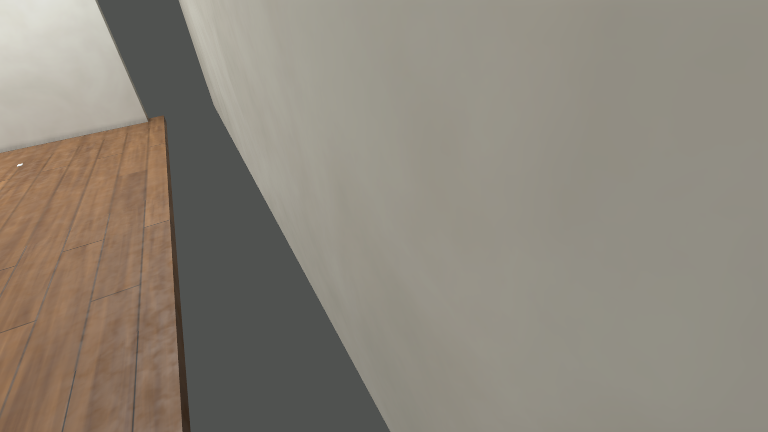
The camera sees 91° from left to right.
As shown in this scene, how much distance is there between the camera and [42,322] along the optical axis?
40.63 inches

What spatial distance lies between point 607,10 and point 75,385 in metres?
1.146

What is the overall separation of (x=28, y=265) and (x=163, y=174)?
0.677m

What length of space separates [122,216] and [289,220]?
36.20 inches

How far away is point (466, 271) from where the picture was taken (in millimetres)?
257

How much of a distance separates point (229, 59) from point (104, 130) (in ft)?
6.824

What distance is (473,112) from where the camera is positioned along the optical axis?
7.75 inches

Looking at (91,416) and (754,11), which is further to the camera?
(91,416)

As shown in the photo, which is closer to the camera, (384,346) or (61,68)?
(384,346)

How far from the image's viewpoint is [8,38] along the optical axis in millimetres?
2151

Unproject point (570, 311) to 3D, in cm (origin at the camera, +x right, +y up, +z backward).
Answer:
(8.9, -4.6, -18.0)

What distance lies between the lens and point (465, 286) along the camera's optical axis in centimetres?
26.5

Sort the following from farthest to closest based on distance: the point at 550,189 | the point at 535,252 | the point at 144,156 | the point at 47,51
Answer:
the point at 47,51 → the point at 144,156 → the point at 535,252 → the point at 550,189

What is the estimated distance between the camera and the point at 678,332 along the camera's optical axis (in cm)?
13.5

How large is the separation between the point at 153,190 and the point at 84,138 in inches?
49.45

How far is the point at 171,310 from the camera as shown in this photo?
102.5 cm

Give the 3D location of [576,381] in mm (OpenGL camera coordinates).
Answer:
(98, -84, -193)

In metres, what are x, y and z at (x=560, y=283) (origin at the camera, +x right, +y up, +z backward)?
(0.084, -0.032, -0.180)

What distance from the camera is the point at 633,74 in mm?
121

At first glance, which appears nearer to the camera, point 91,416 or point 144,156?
point 91,416

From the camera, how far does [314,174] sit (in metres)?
0.574

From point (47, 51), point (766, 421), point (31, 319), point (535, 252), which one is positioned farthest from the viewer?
point (47, 51)

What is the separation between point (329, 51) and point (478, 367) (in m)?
0.302
